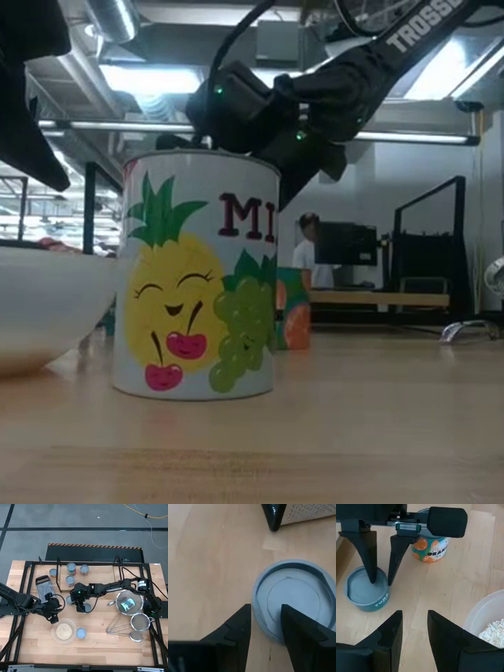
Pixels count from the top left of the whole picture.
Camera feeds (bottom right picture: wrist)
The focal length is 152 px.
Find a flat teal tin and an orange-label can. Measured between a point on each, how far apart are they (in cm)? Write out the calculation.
Flat teal tin: pixel (366, 591), depth ≈ 21.8 cm
Orange-label can: pixel (429, 548), depth ≈ 23.1 cm
Difference in the image plane ≈ 11.4 cm
Depth difference = 23.1 - 21.8 = 1.3 cm
Total distance = √(difference in the image plane² + depth difference²) = √(11.4² + 1.3²) = 11.5 cm
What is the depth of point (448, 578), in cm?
24.9
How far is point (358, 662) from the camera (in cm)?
3.6
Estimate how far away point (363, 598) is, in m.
0.214
